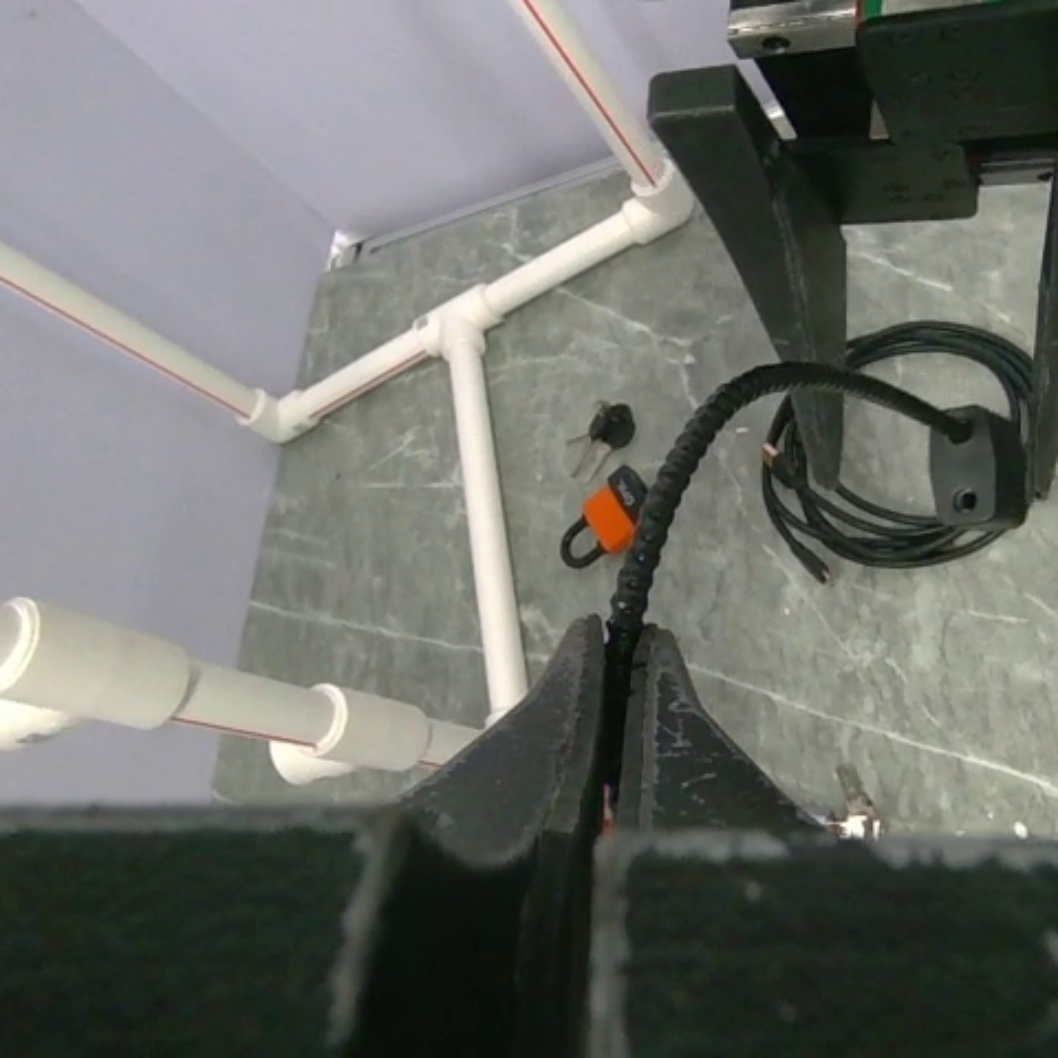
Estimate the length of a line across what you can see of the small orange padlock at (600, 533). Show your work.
Actual size: about 7.4 cm
Opposite edges: (577, 568), (638, 476)
Size in the image = sqrt((638 - 577)^2 + (568 - 476)^2) = 110 px
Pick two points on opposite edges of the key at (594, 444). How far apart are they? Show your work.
Actual size: about 6.0 cm
Opposite edges: (573, 467), (630, 406)
Size in the image = sqrt((630 - 573)^2 + (467 - 406)^2) = 83 px
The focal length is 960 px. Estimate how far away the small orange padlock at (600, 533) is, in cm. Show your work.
Depth = focal length * actual size / size in the image = 960 * 7.4 / 110 = 64.6 cm
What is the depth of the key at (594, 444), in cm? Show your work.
Depth = focal length * actual size / size in the image = 960 * 6.0 / 83 = 69.4 cm
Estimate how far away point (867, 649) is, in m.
0.529
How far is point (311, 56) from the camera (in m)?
0.743
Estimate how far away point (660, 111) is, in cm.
19.9
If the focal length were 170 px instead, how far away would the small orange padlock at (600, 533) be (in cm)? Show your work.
Depth = focal length * actual size / size in the image = 170 * 7.4 / 110 = 11.4 cm
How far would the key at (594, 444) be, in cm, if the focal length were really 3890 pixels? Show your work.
Depth = focal length * actual size / size in the image = 3890 * 6.0 / 83 = 281.2 cm
